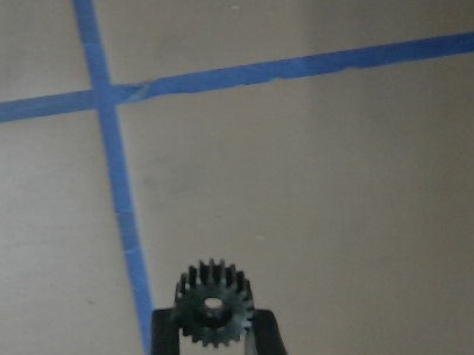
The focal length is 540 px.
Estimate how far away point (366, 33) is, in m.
0.264
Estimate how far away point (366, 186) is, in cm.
28.5
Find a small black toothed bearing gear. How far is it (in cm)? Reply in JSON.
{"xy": [213, 306], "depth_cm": 14.6}
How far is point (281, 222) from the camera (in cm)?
29.1
